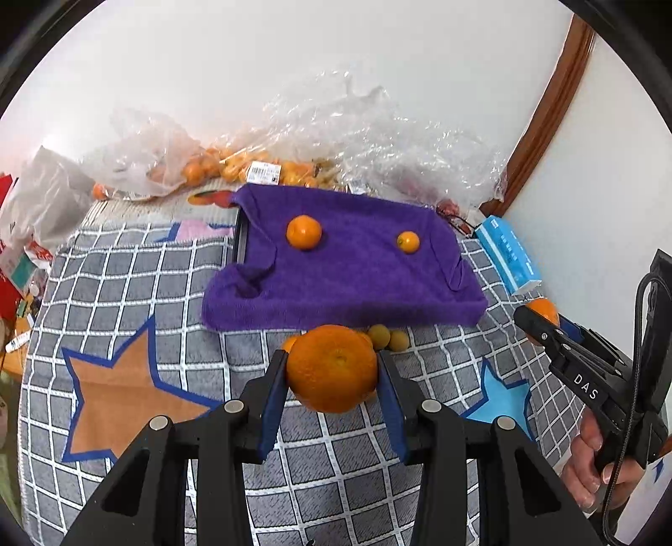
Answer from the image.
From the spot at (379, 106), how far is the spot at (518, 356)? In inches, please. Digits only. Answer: 19.0
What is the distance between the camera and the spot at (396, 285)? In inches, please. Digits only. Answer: 13.2
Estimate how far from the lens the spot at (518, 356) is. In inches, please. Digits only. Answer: 12.5
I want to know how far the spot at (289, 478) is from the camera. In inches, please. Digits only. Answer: 6.7
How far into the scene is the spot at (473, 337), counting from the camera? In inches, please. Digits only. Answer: 12.6
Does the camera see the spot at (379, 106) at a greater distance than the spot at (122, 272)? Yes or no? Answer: yes
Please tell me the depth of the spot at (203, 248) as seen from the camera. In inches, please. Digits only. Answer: 11.3
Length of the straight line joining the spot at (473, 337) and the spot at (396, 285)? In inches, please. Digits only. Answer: 5.3
